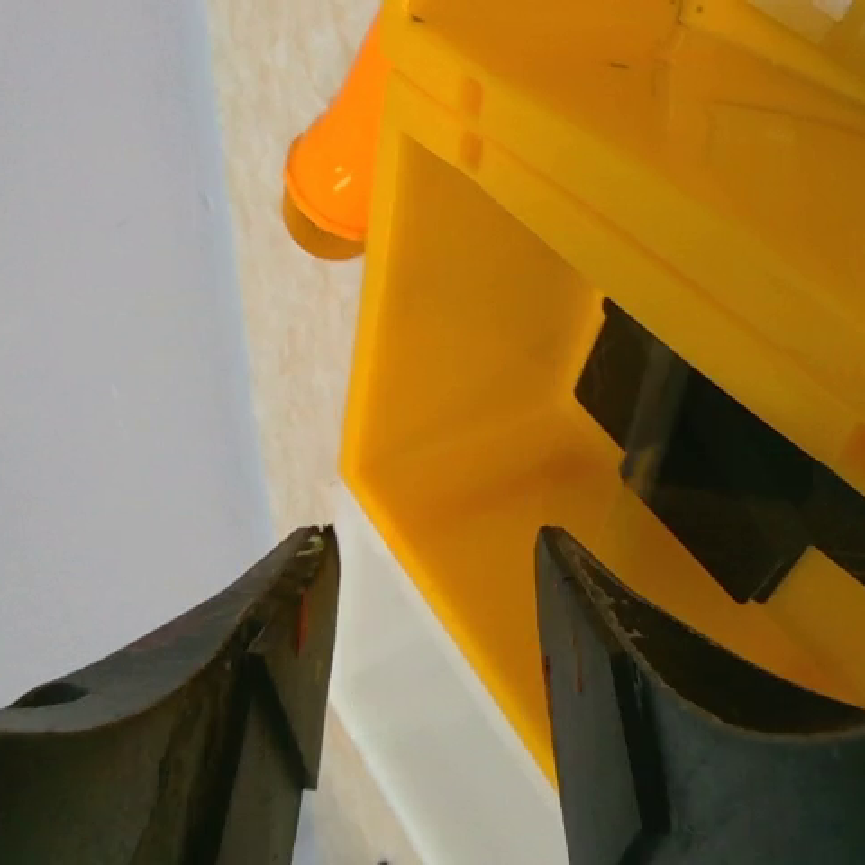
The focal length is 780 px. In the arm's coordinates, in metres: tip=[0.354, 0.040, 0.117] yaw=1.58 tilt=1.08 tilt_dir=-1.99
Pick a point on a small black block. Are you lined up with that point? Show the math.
Small black block: pixel (734, 469)
Going straight down, the gripper lands at: (758, 433)
Gap right in the picture ~ -0.005 m
Gap up in the picture ~ -0.013 m
Picture right, in the arm's axes = (cos(yaw), sin(yaw)) = (cos(1.58), sin(1.58)) = (-0.009, 1.000)
Picture up, in the arm's axes = (-sin(yaw), cos(yaw)) = (-1.000, -0.009)
Move = gap right * picture right + gap up * picture up = -0.005 * (-0.009, 1.000) + (-0.013) * (-1.000, -0.009) = (0.013, -0.005) m
Goal = tip + move = (0.354, 0.040) + (0.013, -0.005) = (0.367, 0.035) m
Length of the move = sqrt(0.013**2 + (-0.005)**2) = 0.014 m
Lined up (within 0.02 m)? 0.014 < 0.02, so yes
